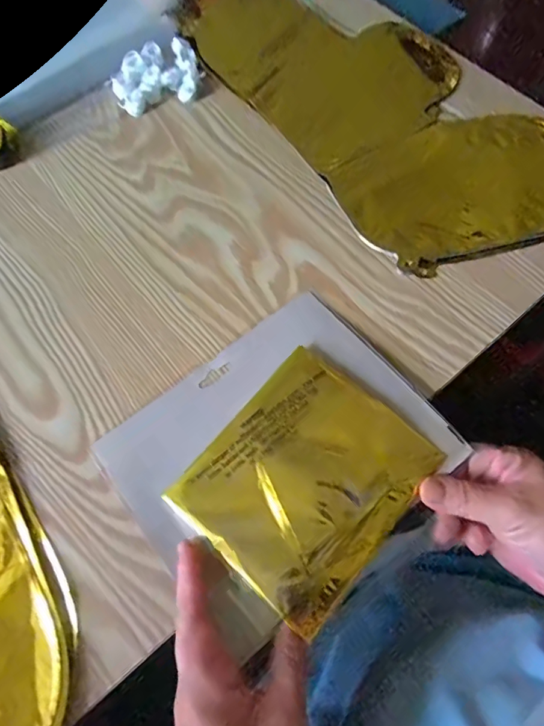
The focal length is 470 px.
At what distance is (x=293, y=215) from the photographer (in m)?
0.39

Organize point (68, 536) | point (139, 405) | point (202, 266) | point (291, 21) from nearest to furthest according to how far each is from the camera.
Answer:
point (68, 536) → point (139, 405) → point (202, 266) → point (291, 21)

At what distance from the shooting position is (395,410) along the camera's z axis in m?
0.31

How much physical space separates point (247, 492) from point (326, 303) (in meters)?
0.15

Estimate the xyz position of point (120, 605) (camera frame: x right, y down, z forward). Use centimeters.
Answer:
(-9.0, 14.4, 27.8)

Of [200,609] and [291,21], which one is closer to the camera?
[200,609]

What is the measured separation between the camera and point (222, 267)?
1.226ft

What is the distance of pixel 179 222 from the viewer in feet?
1.29

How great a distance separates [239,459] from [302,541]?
0.06m

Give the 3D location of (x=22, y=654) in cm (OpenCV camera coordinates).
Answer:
(-14.2, 16.6, 26.6)

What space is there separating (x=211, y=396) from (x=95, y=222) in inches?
7.49

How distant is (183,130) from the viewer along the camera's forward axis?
43.7cm

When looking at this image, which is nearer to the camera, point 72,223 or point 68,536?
point 68,536

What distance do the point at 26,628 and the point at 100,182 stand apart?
1.140 feet

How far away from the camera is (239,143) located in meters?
0.43

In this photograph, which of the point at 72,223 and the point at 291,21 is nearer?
the point at 72,223

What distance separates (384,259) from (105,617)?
0.32 m

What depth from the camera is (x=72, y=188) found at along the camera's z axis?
0.41 meters

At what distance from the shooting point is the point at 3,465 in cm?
31.0

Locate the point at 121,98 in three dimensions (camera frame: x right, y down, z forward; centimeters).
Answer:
(-14.5, -25.5, 45.0)

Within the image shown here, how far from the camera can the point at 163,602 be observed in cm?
27.7

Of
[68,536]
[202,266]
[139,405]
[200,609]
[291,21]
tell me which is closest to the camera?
[200,609]

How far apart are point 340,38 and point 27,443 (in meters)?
0.47
